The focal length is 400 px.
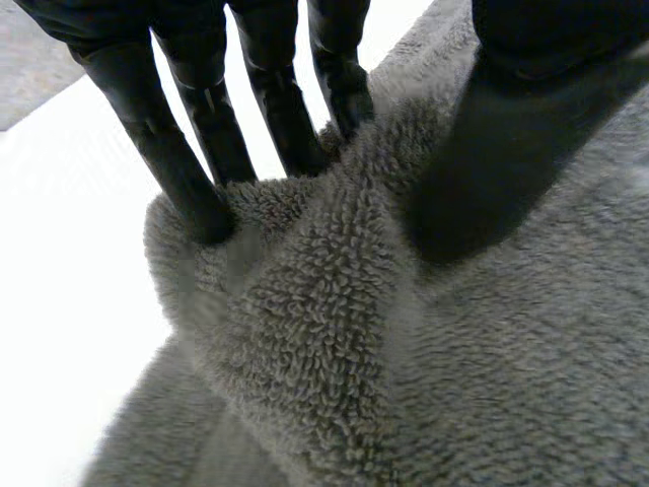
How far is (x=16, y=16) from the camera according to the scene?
44.4cm

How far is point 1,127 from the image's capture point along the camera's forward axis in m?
0.47

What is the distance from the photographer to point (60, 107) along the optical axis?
1.528 feet

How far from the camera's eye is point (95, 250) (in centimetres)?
29.1

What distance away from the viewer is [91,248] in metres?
0.29
